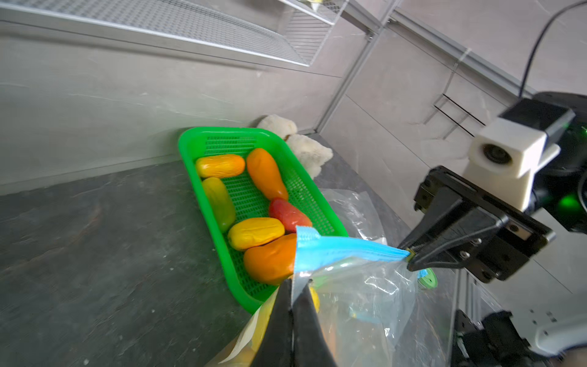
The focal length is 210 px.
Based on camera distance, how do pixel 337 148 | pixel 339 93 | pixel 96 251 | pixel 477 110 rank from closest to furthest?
1. pixel 96 251
2. pixel 477 110
3. pixel 339 93
4. pixel 337 148

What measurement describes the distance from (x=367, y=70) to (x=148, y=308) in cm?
90.2

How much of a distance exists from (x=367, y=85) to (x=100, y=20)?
0.804m

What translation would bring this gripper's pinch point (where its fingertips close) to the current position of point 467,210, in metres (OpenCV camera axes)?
(0.161, -0.020, 0.094)

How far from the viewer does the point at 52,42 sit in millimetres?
264

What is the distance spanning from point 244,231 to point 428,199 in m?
0.294

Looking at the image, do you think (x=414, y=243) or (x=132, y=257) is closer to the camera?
(x=414, y=243)

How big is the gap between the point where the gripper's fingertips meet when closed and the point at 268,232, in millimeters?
317

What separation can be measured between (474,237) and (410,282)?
6.3 cm

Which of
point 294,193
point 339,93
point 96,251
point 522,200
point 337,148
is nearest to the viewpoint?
point 522,200

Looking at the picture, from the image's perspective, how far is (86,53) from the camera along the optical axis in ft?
0.955

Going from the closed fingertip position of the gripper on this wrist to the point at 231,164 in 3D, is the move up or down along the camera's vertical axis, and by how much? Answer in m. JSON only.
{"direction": "up", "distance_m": 0.074}

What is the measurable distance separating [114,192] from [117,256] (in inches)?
4.65

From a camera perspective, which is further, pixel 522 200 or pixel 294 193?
pixel 294 193

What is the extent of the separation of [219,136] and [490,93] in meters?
0.771

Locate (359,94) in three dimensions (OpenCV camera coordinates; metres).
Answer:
(0.271, -0.308, 0.839)

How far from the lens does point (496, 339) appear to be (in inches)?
17.05

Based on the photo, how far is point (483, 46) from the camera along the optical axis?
582 mm

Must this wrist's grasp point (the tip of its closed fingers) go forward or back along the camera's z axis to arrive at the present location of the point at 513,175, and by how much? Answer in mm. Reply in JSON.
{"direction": "forward", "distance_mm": 52}

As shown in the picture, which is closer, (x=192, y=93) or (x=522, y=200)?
(x=522, y=200)

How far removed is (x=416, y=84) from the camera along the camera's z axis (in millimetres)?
709

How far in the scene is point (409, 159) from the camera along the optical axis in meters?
0.777

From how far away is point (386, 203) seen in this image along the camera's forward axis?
791 millimetres

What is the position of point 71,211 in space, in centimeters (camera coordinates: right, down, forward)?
(-35.5, 5.4, 32.9)

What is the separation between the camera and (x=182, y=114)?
1.507ft

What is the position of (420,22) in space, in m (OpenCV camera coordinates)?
(0.404, -0.450, 0.647)

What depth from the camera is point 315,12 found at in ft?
1.145
